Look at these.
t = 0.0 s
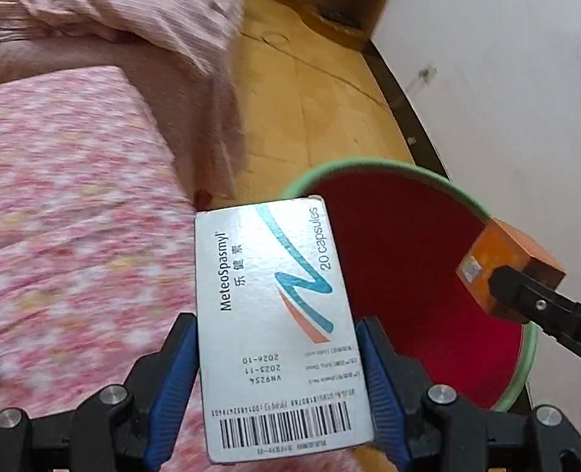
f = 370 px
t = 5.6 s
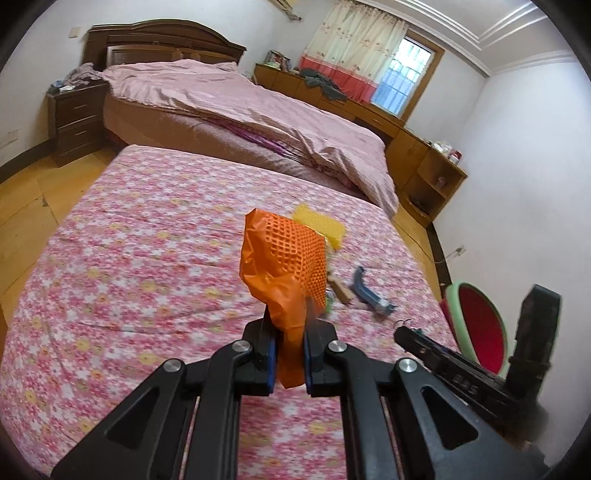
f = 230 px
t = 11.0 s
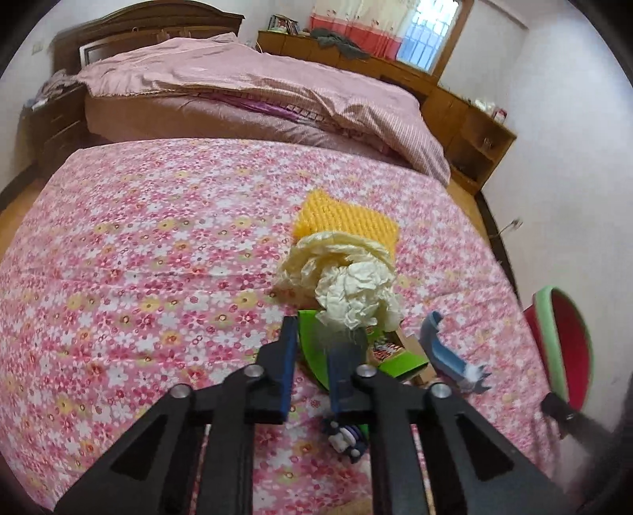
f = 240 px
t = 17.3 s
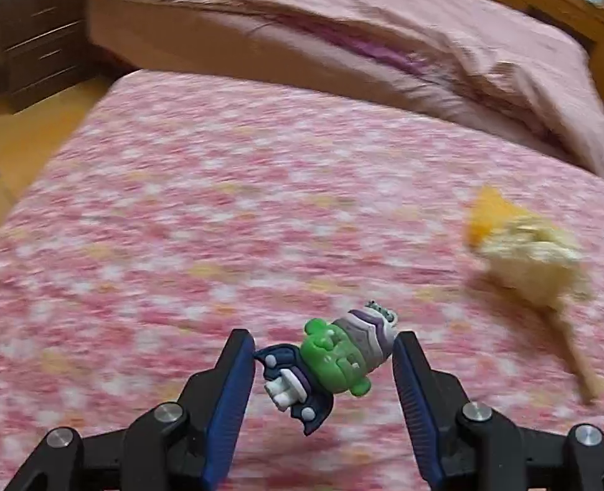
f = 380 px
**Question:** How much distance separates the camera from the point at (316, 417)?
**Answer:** The camera is 11.0 centimetres from the point at (316, 417).

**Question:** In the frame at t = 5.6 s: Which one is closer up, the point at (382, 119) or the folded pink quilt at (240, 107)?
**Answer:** The folded pink quilt at (240, 107) is closer.

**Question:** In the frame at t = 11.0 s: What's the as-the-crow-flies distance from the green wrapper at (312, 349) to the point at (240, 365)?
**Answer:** Looks like 3.8 centimetres.

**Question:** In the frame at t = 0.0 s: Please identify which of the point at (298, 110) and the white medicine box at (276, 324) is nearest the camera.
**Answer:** the white medicine box at (276, 324)

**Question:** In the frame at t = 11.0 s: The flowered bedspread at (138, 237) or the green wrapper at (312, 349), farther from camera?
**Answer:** The flowered bedspread, it's more distant.

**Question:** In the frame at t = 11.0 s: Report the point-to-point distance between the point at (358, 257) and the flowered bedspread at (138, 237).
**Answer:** ~15.1 centimetres

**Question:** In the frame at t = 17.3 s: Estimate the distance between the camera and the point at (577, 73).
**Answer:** About 95.2 centimetres from the camera.

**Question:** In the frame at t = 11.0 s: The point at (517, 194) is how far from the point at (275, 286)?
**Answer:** My estimate is 200.8 centimetres.

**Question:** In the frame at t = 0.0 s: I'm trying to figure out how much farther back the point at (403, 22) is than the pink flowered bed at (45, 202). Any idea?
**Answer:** 150.3 centimetres more distance.

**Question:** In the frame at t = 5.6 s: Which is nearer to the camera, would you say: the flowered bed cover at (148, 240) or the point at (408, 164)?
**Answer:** The flowered bed cover at (148, 240) is nearer the lens.

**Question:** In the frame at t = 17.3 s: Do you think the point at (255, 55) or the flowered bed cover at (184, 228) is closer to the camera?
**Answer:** Going with the flowered bed cover at (184, 228).

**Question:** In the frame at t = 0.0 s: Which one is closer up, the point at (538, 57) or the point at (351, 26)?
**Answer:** The point at (538, 57) is closer.

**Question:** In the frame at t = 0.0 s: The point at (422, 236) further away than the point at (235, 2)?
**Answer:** no

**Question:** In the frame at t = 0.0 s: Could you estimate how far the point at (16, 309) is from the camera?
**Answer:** About 16.6 centimetres.

